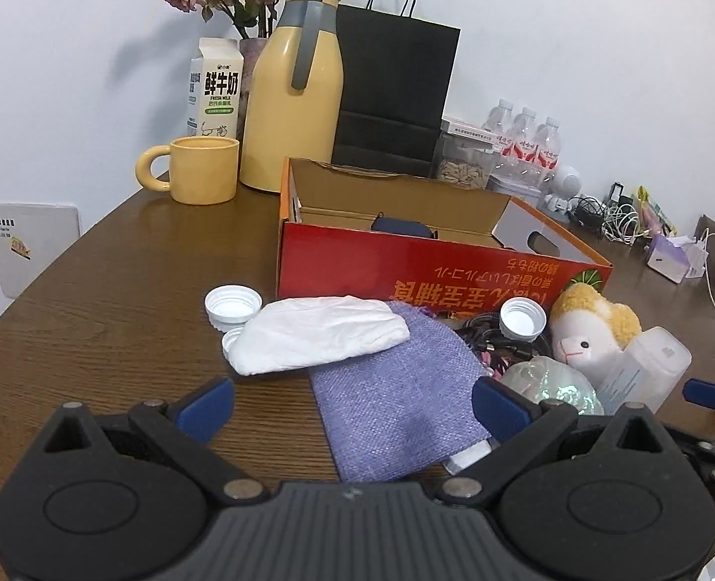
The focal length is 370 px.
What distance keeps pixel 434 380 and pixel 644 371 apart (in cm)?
13.3

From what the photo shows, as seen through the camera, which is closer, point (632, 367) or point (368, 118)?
point (632, 367)

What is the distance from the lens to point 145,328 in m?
0.237

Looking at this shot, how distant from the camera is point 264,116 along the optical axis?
1.548 ft

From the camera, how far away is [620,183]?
81.1 cm

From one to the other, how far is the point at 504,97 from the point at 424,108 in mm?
247

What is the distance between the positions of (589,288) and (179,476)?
34.4 centimetres

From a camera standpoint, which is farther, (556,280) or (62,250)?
(62,250)

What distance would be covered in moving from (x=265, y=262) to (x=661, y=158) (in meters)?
1.119

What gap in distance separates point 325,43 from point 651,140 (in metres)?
0.928

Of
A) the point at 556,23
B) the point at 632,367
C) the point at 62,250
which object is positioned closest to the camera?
the point at 632,367

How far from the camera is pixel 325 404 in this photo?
20.8 centimetres

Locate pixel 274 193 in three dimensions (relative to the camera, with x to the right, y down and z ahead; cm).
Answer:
(-12.2, -14.3, 52.8)

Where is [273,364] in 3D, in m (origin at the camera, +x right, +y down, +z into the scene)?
(-0.048, 0.042, 0.206)

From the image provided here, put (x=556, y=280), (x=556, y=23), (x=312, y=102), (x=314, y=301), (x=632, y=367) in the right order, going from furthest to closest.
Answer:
(x=556, y=23)
(x=312, y=102)
(x=556, y=280)
(x=314, y=301)
(x=632, y=367)

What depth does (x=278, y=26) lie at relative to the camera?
43.1 centimetres

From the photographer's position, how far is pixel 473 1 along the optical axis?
58.6 cm

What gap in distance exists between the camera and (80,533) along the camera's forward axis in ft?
0.122

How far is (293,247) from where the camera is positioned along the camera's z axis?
0.260 meters

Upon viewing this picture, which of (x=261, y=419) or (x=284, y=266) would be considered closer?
(x=261, y=419)

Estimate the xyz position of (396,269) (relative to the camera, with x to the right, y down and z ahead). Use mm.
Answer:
(29, -16, 280)

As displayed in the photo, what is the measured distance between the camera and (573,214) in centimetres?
80.2

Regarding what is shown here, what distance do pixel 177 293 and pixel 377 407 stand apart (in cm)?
18.6
